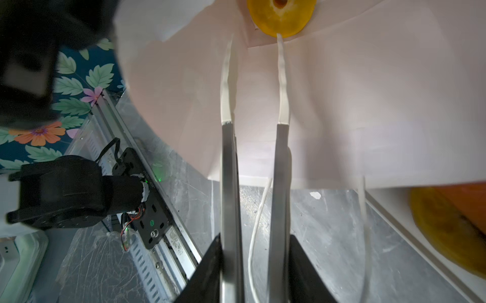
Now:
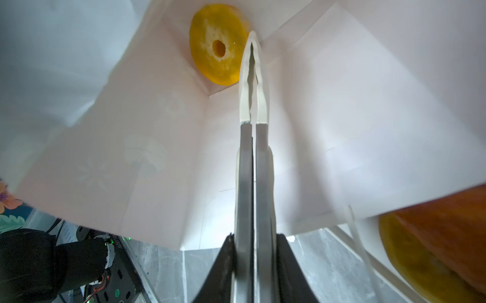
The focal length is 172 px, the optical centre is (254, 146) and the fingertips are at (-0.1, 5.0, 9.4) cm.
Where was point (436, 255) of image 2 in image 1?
[470, 219]
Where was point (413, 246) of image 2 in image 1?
[444, 210]
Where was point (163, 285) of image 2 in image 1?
[192, 221]
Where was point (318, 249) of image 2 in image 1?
[342, 207]
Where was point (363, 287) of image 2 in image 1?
[380, 243]
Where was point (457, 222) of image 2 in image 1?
out of view
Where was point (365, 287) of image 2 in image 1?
[383, 243]
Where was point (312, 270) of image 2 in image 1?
[334, 223]
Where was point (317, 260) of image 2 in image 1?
[339, 216]
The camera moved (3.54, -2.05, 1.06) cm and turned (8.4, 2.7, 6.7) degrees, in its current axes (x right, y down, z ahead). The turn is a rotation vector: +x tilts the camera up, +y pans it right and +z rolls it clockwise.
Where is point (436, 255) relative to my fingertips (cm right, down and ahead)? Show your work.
In image 1: (470, 219)
Lens distortion: small
With the camera's turn undone = (470, 219) rotated by (-8.4, -2.7, -6.7) degrees = (471, 219)
Parallax in y = 219 − 255 = -36 px
Pixels from centre = 219 − 146 = 73 px
Depth = (focal length × move down − pixels from centre × move ahead) / parallax = (172 × (-2.05) − 73 × 1.06) / (-36) = (-352.6 − 77.38) / (-36) = -429.98 / (-36) = 11.9 cm
Right of the camera ≈ 12.7 cm
Down from the camera ≈ 7.2 cm
Offset = (right, down, depth) − fingertips = (12.7, 7.2, 11.9) − (-0.1, 5.0, 9.4) = (12.8, 2.2, 2.5) cm
Between the fingers? no
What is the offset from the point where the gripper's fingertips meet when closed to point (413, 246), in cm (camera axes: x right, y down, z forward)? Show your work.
In image 1: (444, 210)
Lens distortion: small
With the camera's turn undone = (444, 210) rotated by (-8.4, -2.7, -6.7) degrees = (444, 213)
Parallax in y = 213 − 246 = -33 px
Pixels from centre = 213 − 146 = 67 px
Depth = (focal length × move down − pixels from centre × move ahead) / parallax = (172 × (-2.05) − 67 × 1.06) / (-33) = (-352.6 − 71.02) / (-33) = -423.62 / (-33) = 12.8 cm
Right of the camera ≈ 11.9 cm
Down from the camera ≈ 7.1 cm
Offset = (right, down, depth) − fingertips = (11.9, 7.1, 12.8) − (-0.1, 5.0, 9.4) = (12.0, 2.1, 3.4) cm
Between the fingers? no
